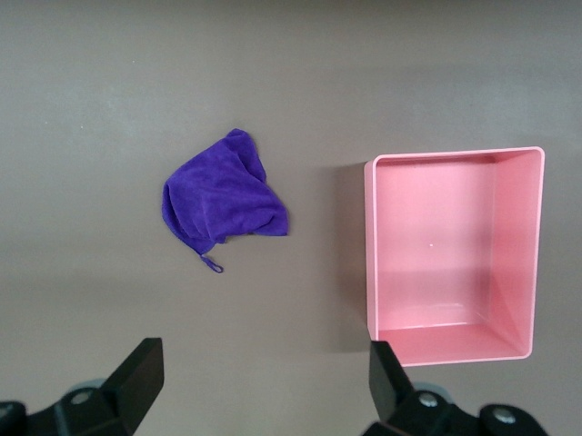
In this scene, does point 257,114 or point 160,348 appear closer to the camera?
point 160,348

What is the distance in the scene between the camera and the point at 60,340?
0.628m

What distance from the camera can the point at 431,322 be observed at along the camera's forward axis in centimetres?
63.1

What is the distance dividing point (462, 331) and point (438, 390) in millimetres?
134

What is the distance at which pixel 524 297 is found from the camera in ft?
1.804

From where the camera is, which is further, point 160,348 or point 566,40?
point 566,40

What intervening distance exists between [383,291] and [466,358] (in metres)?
0.162

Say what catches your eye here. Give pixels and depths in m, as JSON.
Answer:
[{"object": "cloth", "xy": [223, 195], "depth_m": 0.560}]

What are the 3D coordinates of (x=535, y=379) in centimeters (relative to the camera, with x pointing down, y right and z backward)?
(30.2, 45.6, -65.7)

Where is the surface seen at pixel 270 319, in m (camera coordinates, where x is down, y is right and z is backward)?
(0.178, -0.041, -0.628)

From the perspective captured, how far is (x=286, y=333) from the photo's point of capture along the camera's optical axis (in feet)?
2.078

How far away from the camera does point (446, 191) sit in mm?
593

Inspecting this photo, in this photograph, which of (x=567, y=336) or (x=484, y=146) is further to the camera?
(x=567, y=336)

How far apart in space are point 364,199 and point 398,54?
23.7 centimetres

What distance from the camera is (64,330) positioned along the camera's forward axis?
625 millimetres

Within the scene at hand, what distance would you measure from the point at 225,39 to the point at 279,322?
481 mm

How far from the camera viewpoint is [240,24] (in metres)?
0.546

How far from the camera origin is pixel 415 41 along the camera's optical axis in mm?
554
